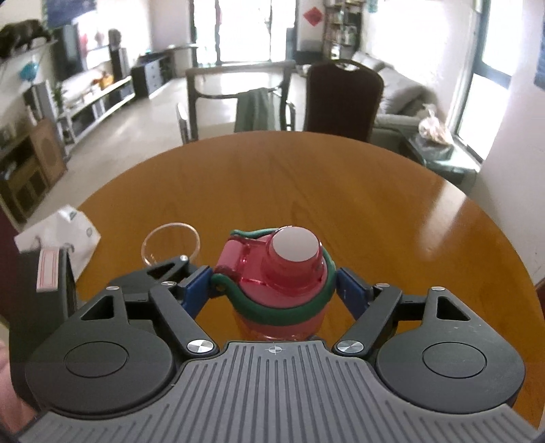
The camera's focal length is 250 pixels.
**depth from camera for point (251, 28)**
Point (251, 28) sits about 3.717m away.

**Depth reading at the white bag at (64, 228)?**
It's roughly 0.289m from the lens.

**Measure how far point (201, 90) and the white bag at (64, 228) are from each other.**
My estimate is 0.787m.

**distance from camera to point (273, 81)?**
The camera is 0.950m from point (273, 81).

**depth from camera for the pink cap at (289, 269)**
0.114m.

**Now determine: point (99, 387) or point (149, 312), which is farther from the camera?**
I think point (149, 312).

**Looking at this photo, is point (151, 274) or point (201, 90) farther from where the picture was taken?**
Point (201, 90) is more distant.

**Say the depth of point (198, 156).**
Close to 0.574m.

